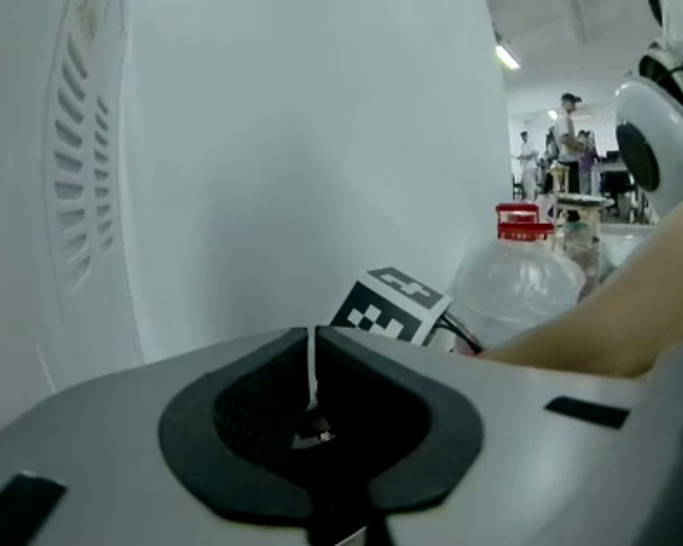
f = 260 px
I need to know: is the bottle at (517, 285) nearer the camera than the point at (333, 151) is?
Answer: no
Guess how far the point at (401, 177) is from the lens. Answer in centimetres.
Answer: 44.4 centimetres
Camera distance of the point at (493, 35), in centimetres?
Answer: 66.8 centimetres
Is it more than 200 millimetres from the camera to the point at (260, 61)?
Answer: yes
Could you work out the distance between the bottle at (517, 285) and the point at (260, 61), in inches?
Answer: 21.8 inches
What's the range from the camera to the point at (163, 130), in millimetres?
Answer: 206 millimetres
